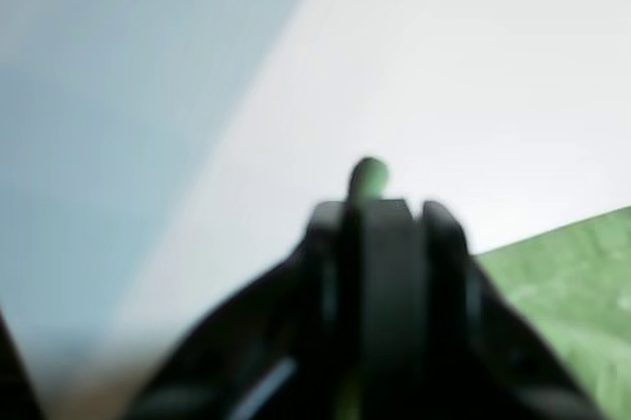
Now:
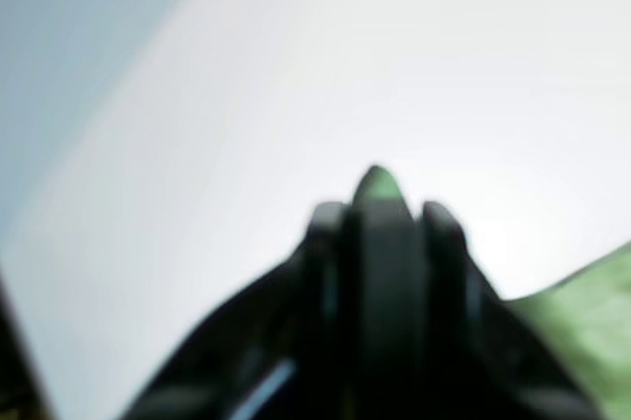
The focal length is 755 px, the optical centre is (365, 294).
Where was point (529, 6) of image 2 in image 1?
[607, 74]
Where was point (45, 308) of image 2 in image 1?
out of view
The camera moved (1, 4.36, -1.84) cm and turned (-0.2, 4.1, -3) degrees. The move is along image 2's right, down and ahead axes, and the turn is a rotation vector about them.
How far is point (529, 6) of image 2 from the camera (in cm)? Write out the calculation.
Same point in image 1: (607, 74)
Lens distortion: small
Without the rotation = (607, 74) rotated by (0.2, -4.1, 3) degrees = (560, 87)
Shift in y = 87 − 6 = 81 px
Pixels from centre = 87 − 294 = -207 px
Depth = (focal length × move down − pixels from centre × move ahead) / shift = (755 × 4.36 − (-207) × (-1.84)) / 81 = (3291.8 − 380.88) / 81 = 2910.92 / 81 = 35.9 cm
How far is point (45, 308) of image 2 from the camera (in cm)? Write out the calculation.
Same point in image 1: out of view, so can't triangulate
Depth by eye ≈ 21.4 cm
